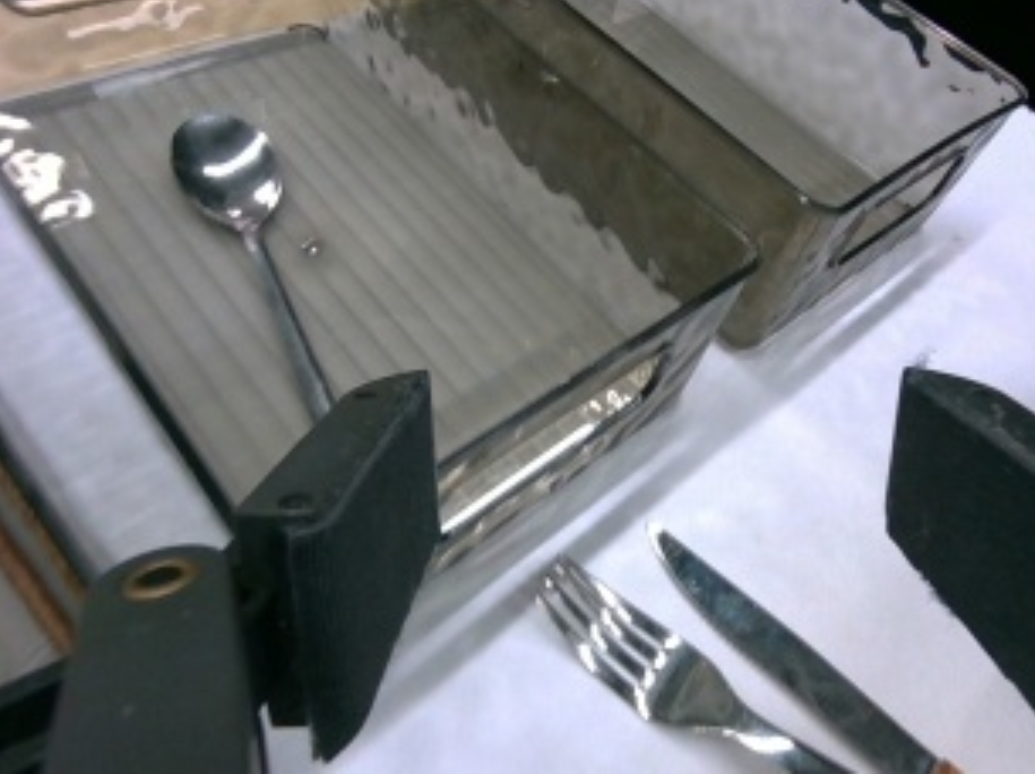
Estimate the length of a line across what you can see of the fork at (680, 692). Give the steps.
Actual span ≈ 2.2 cm
Edge pixels: (658, 721), (707, 660)
Apparent span = √((707 - 658)² + (721 - 660)²) = 78 px
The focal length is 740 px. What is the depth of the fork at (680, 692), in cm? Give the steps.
Distance = focal length × actual span / apparent span = 740 × 2.2 / 78 = 20.9 cm
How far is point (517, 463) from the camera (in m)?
0.20
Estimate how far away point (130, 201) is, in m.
0.27
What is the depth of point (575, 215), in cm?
27.1
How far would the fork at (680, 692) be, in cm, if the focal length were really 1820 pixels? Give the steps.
Distance = focal length × actual span / apparent span = 1820 × 2.2 / 78 = 51.3 cm
